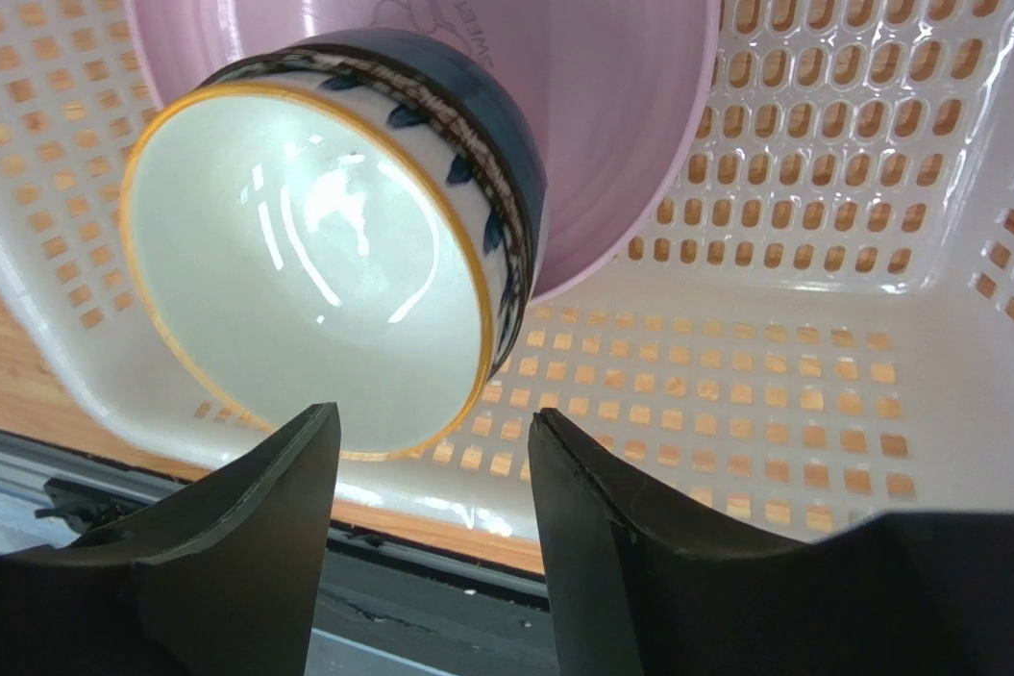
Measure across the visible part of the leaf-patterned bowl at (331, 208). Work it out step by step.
Actual size ≈ 10.8 cm
Opposite edges: (134, 151), (528, 300)
Size in pixels = sqrt((528 - 134)^2 + (300 - 151)^2) = 421 px
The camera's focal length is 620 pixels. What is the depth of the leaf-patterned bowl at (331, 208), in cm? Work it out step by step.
Distance from the camera = focal length * actual size / size in pixels = 620 * 10.8 / 421 = 15.9 cm
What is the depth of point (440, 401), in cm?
16.8
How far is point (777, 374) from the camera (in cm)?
21.0
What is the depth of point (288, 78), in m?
0.136
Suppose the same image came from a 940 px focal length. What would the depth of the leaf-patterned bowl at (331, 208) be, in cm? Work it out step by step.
Distance from the camera = focal length * actual size / size in pixels = 940 * 10.8 / 421 = 24.1 cm
